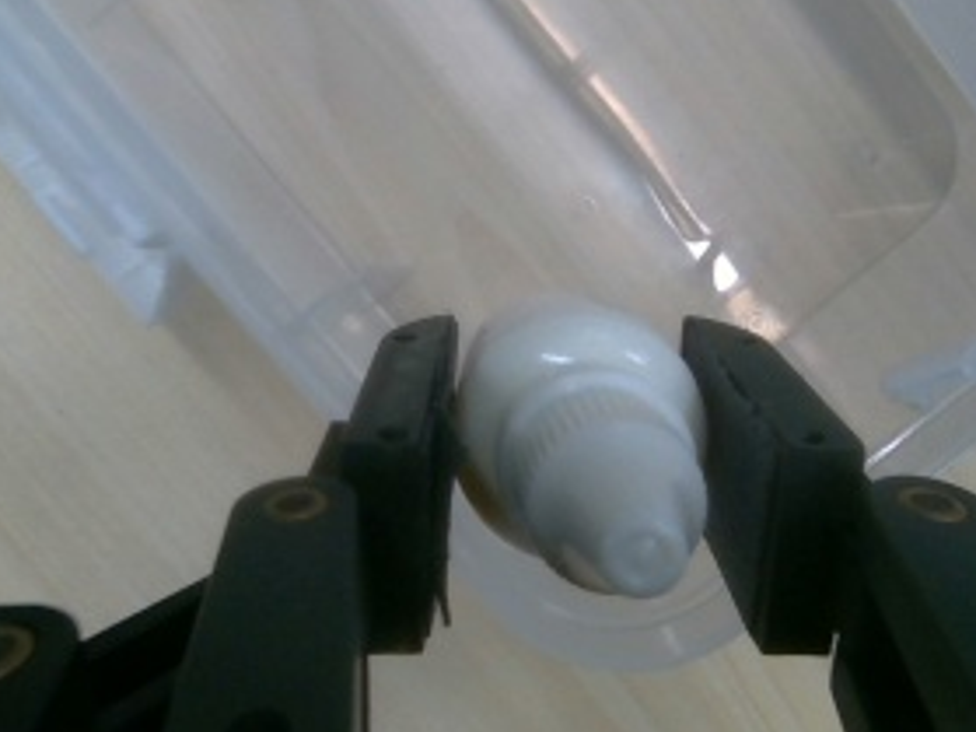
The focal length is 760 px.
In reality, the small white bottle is 2.7 cm wide.
